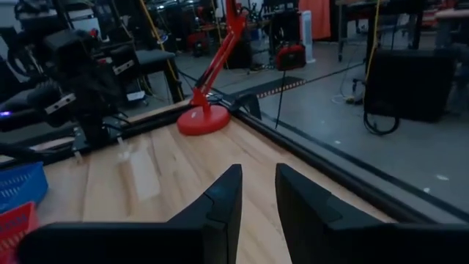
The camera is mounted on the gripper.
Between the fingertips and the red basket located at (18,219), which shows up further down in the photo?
the red basket located at (18,219)
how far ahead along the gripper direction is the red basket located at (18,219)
19.4 centimeters
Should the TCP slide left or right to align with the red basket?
left
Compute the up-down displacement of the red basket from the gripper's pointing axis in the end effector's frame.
19.4 centimeters down
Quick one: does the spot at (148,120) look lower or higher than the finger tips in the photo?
higher
